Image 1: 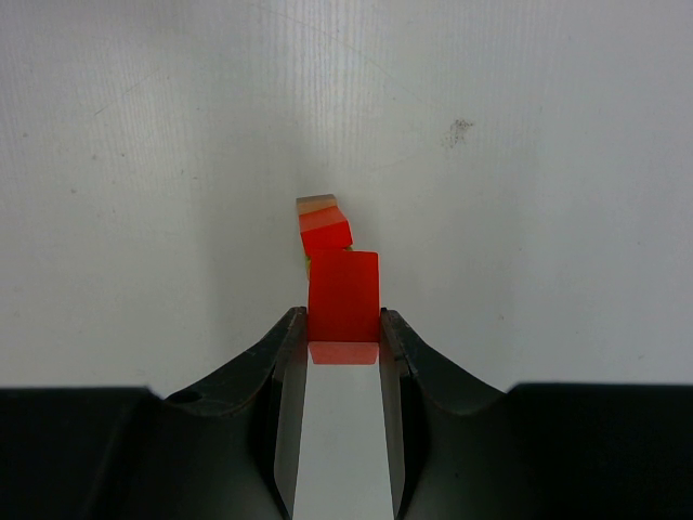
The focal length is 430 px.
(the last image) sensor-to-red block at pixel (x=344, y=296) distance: 14.8cm.
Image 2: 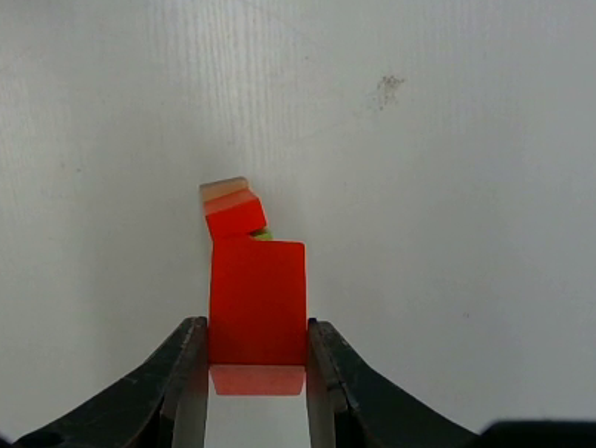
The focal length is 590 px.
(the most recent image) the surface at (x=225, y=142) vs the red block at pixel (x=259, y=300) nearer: The red block at pixel (x=259, y=300).
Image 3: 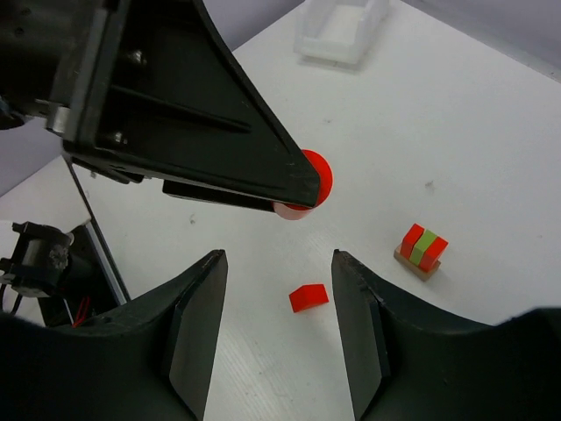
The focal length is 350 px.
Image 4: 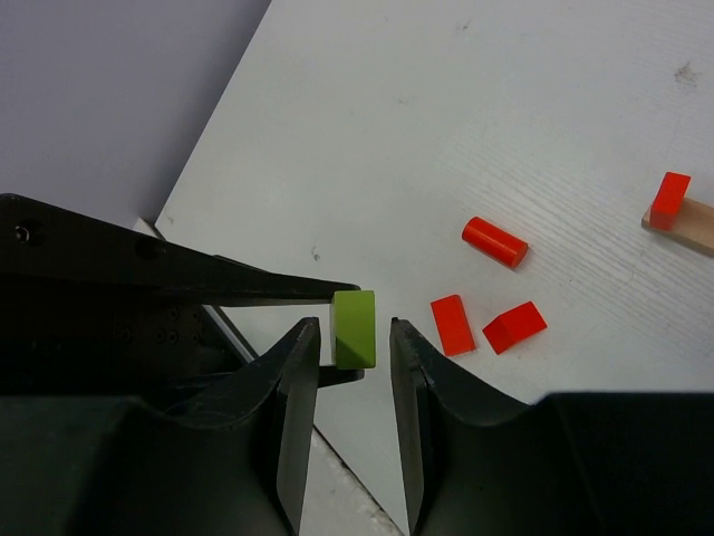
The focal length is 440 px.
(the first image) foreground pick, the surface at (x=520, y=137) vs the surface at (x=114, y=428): The surface at (x=114, y=428).
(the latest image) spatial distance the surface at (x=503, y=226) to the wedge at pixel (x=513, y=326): 8.9cm.
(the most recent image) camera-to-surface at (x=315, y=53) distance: 52.5cm.
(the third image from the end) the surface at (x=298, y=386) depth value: 15.8cm.
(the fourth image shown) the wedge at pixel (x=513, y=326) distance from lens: 34.7cm.
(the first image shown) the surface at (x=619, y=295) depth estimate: 32.5cm.
